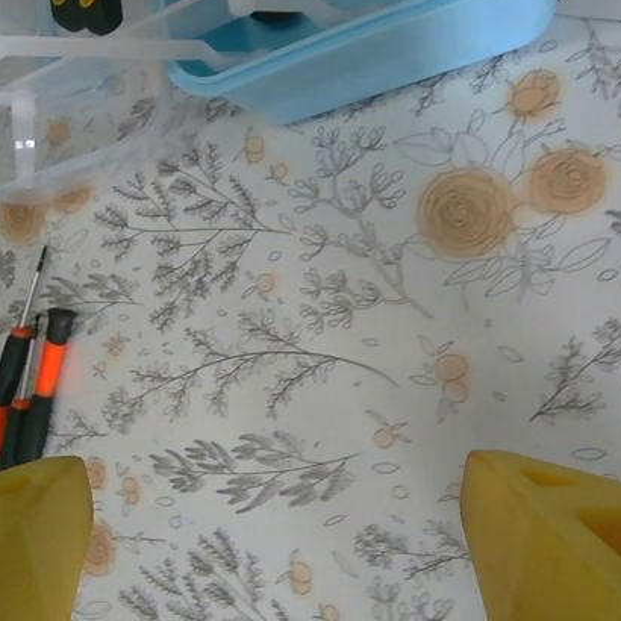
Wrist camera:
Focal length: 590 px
To aim the arm at the box at (386, 23), jog it 40 millimetres right and 59 millimetres up.
To line up with the orange screwdrivers at (8, 367), the gripper must shift left.
Projected onto the approach axis, the distance from the fingertips to the orange screwdrivers at (8, 367) comes to 213 millimetres.
Along the tool axis, the box at (386, 23) sits beyond the tool tip by 146 millimetres.
